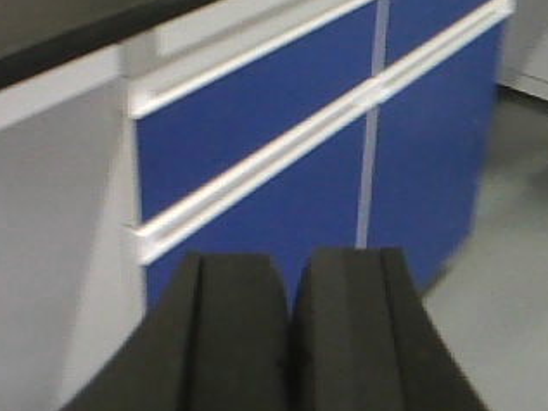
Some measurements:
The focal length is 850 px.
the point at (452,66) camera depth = 46.5 inches.
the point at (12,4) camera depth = 23.8 inches.
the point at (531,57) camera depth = 80.3 inches.
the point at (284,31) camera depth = 32.0 inches.
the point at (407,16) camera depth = 39.8 inches.
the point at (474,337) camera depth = 56.9 inches.
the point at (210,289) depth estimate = 4.4 inches.
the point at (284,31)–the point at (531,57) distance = 54.6 inches.
